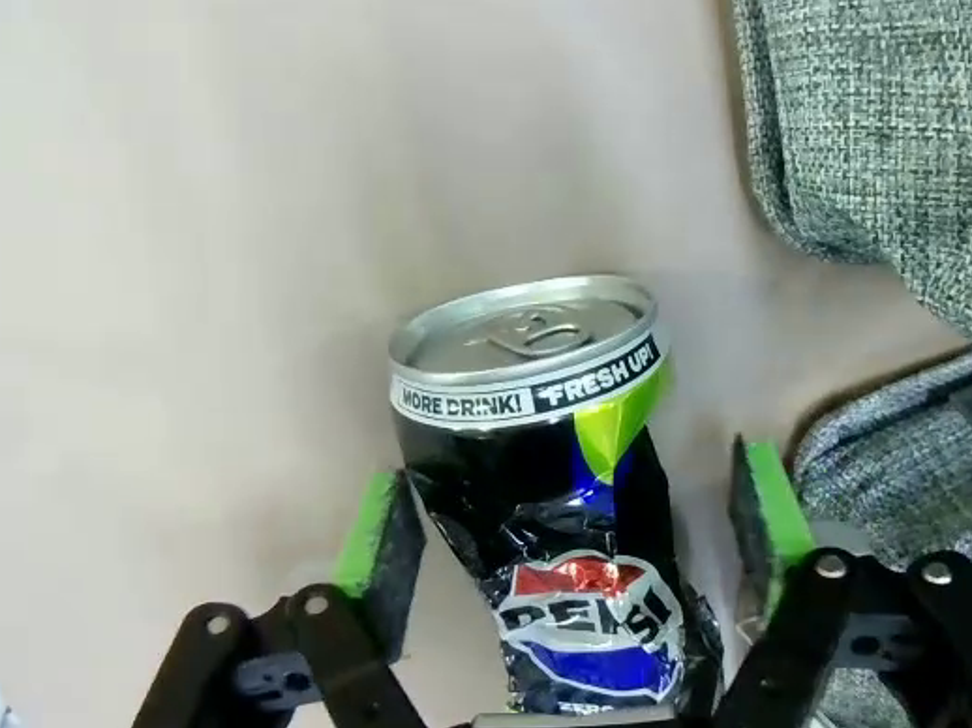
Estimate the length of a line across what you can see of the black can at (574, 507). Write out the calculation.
Physical span ≈ 4.7 cm
Edge pixels: (441, 533), (667, 489)
Span in pixels = √((667 − 441)² + (533 − 489)²) = 230 px
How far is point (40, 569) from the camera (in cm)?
16.5
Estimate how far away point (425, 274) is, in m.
0.153
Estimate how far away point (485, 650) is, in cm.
18.7
